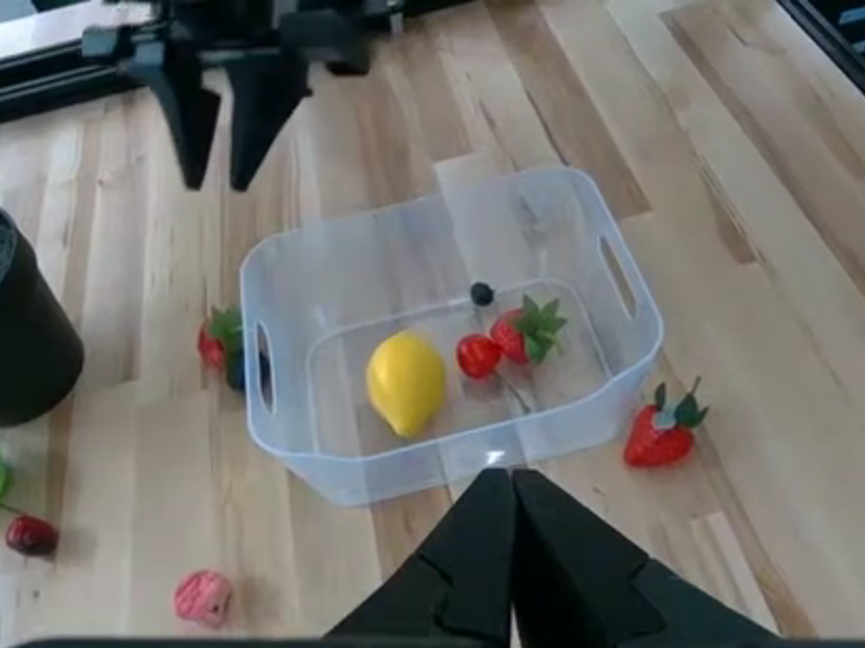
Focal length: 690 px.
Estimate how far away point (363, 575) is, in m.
0.339
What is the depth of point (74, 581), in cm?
35.5
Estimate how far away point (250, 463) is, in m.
0.381
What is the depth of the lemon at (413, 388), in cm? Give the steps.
Actual size ≈ 4.9 cm
Opposite edges: (374, 349), (438, 413)
Size in pixels = √((438 - 374)² + (413 - 349)²) = 91 px
Distance from the camera = focal length × actual size / size in pixels = 690 × 4.9 / 91 = 37.2 cm
